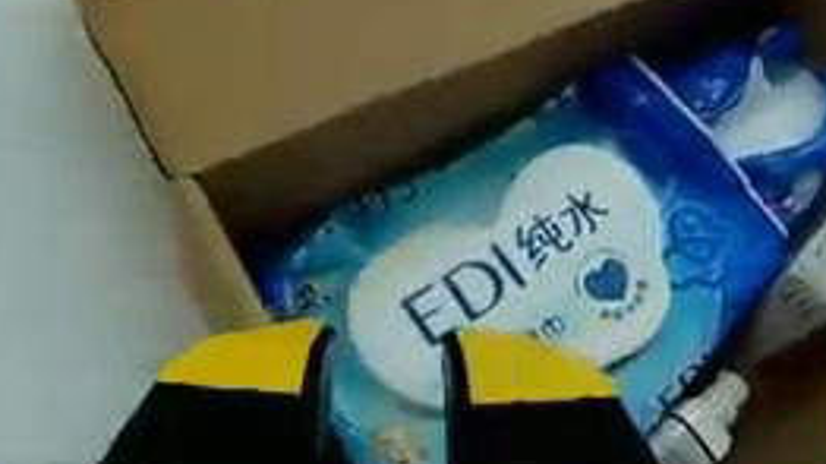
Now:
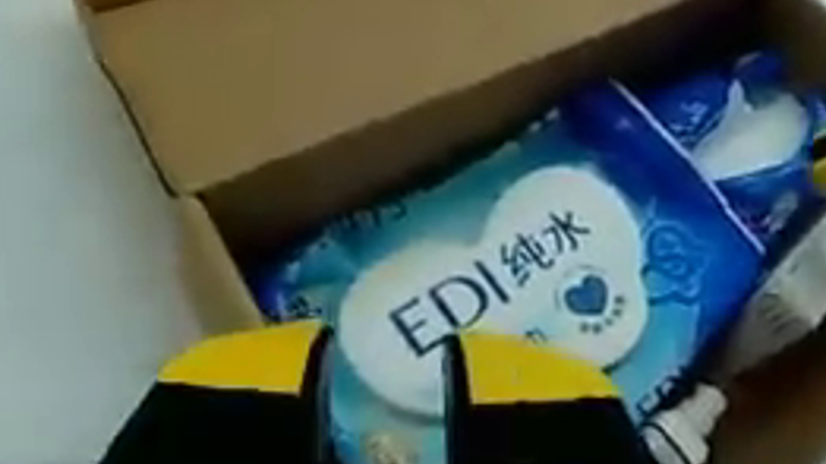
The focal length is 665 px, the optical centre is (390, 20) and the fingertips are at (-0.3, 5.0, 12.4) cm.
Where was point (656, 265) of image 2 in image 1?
[678, 247]
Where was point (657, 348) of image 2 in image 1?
[679, 335]
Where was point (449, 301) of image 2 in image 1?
[463, 287]
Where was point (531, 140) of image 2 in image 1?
[547, 117]
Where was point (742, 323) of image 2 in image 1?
[765, 308]
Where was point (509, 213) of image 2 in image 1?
[525, 193]
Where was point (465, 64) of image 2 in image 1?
[474, 40]
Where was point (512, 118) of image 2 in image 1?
[528, 94]
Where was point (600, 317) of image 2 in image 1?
[621, 302]
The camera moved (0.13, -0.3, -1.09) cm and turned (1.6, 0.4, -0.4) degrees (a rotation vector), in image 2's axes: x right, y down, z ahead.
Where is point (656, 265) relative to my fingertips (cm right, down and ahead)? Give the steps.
Match in image 1: (678, 247)
Lens distortion: too large to triangulate
Depth ~ 20.9 cm
Right of the camera ~ 9.3 cm
Down from the camera ~ 8.6 cm
From the fingertips = (right, down, depth) - fingertips = (9.3, 8.6, 20.9) - (-0.3, 5.0, 12.4) = (9.6, 3.6, 8.5) cm
Between the fingers? no
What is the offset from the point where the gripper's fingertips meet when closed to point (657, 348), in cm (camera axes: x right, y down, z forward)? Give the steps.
Match in image 1: (679, 335)
Lens distortion: too large to triangulate
Depth ~ 18.9 cm
Right of the camera ~ 8.9 cm
Down from the camera ~ 10.9 cm
From the fingertips = (right, down, depth) - fingertips = (8.9, 10.9, 18.9) - (-0.3, 5.0, 12.4) = (9.2, 5.9, 6.5) cm
Between the fingers? no
